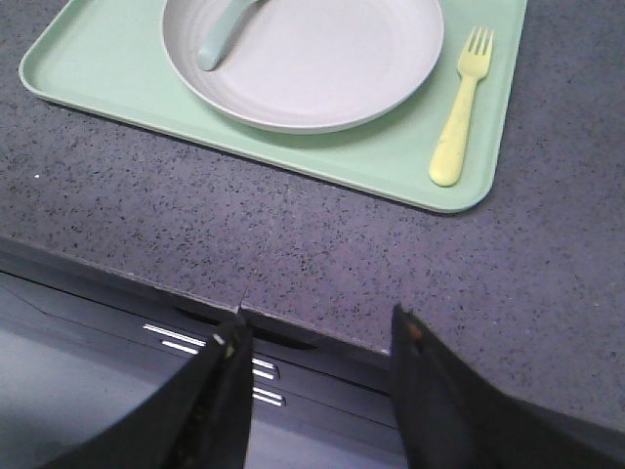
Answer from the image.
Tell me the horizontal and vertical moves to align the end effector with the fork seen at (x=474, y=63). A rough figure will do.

right 0.13m, up 0.05m

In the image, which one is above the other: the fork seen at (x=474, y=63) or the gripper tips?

the fork seen at (x=474, y=63)

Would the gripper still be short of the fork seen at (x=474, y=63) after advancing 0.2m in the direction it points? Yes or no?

yes

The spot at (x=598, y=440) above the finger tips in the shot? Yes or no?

no

